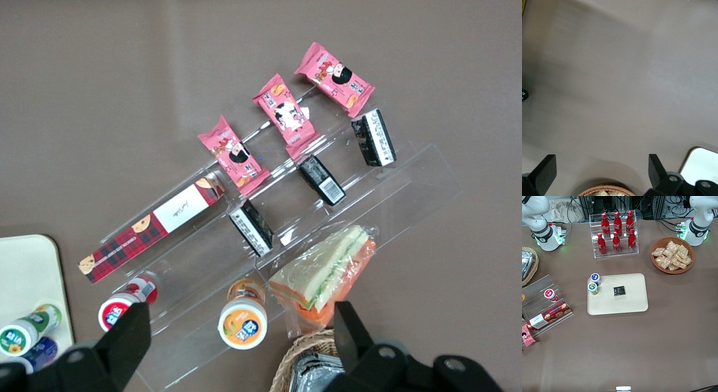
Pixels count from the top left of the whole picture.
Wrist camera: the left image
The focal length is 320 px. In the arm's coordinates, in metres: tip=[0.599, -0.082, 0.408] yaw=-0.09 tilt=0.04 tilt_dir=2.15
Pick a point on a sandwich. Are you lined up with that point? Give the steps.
Sandwich: at (327, 273)
Going straight down, the gripper lands at: (266, 203)
Error right in the picture ≈ 0.073 m
Error up in the picture ≈ -0.054 m
Picture right, in the arm's axes = (cos(yaw), sin(yaw)) = (cos(-0.09), sin(-0.09)) = (0.996, -0.090)
Picture up, in the arm's axes = (-sin(yaw), cos(yaw)) = (0.090, 0.996)
Move = error right · picture right + error up · picture up = 0.073 · (0.996, -0.090) + (-0.054) · (0.090, 0.996) = (0.068, -0.060) m
Target = tip + move = (0.599, -0.082) + (0.068, -0.060) = (0.667, -0.142) m
Length of the move = √(0.068² + (-0.060)²) = 0.091 m
Lined up (within 0.02 m)? 0.091 ≥ 0.02, so no
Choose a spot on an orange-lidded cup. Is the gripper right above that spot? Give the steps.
Orange-lidded cup: at (241, 323)
Going straight down, the gripper lands at: (266, 203)
Error right in the picture ≈ -0.024 m
Error up in the picture ≈ -0.107 m
Picture right, in the arm's axes = (cos(yaw), sin(yaw)) = (cos(-0.09), sin(-0.09)) = (0.996, -0.090)
Picture up, in the arm's axes = (-sin(yaw), cos(yaw)) = (0.090, 0.996)
Move = error right · picture right + error up · picture up = -0.024 · (0.996, -0.090) + (-0.107) · (0.090, 0.996) = (-0.034, -0.104) m
Target = tip + move = (0.599, -0.082) + (-0.034, -0.104) = (0.565, -0.186) m
Length of the move = √((-0.034)² + (-0.104)²) = 0.109 m
Lined up (within 0.02 m)? 0.109 ≥ 0.02, so no
